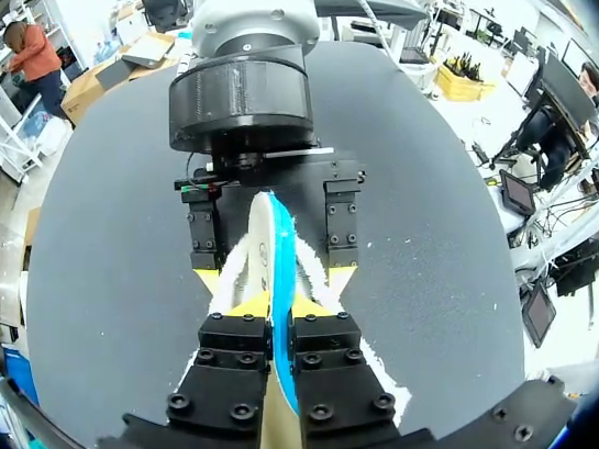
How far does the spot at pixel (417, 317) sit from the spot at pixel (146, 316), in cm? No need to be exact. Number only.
24
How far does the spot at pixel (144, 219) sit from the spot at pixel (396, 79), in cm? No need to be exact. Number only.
42
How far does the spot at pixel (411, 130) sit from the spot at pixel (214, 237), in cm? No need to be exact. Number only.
26
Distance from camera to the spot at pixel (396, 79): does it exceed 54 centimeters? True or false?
false
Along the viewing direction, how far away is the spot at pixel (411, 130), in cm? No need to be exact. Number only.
26
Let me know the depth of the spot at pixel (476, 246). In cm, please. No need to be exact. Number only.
20
